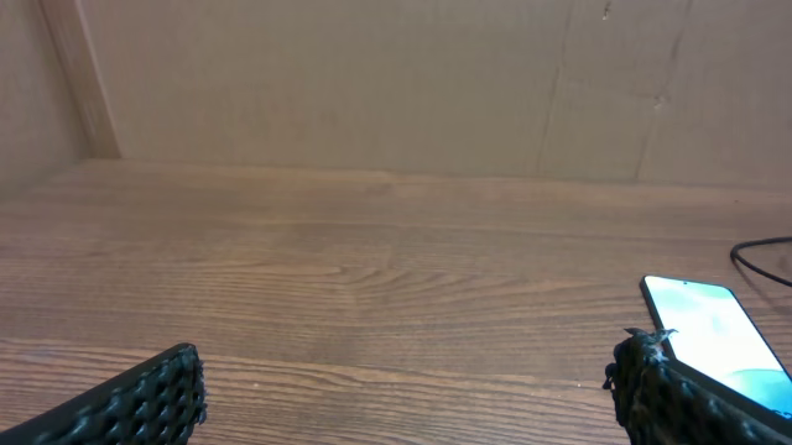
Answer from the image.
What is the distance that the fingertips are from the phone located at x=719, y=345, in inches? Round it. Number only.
13
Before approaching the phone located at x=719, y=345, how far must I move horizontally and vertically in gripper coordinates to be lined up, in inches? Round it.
10 to the right, then 6 down
